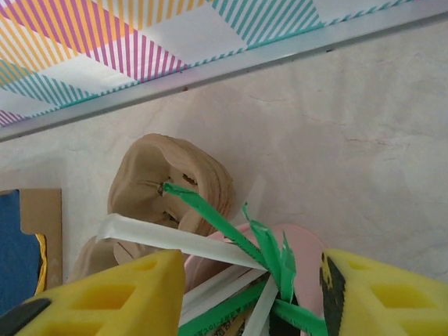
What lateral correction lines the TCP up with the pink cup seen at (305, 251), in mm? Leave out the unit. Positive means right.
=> 49
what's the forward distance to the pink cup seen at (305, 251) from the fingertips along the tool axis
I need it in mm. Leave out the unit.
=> 133
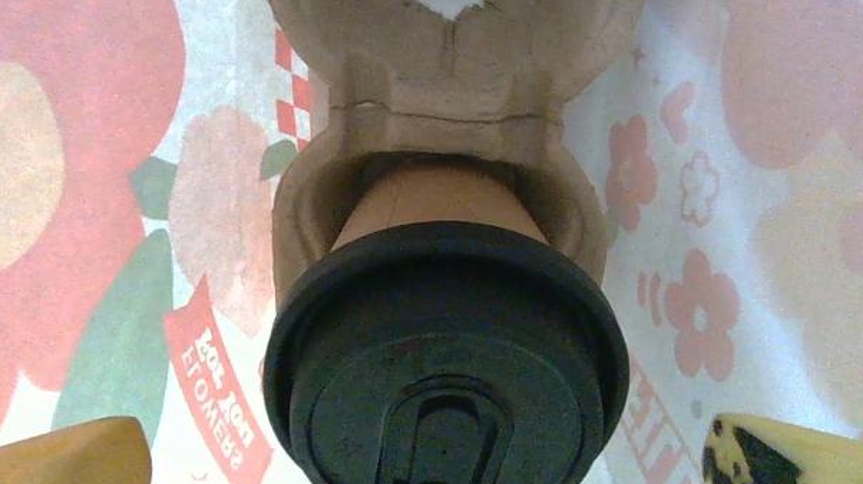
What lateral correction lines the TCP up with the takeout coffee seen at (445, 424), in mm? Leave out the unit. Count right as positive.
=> 5
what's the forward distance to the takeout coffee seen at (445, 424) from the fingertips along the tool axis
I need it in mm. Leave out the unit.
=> 26
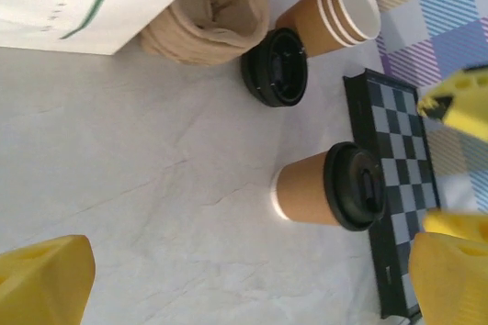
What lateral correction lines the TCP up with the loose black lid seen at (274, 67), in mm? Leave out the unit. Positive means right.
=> 31
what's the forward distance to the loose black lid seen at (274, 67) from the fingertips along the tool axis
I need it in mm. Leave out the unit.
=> 335
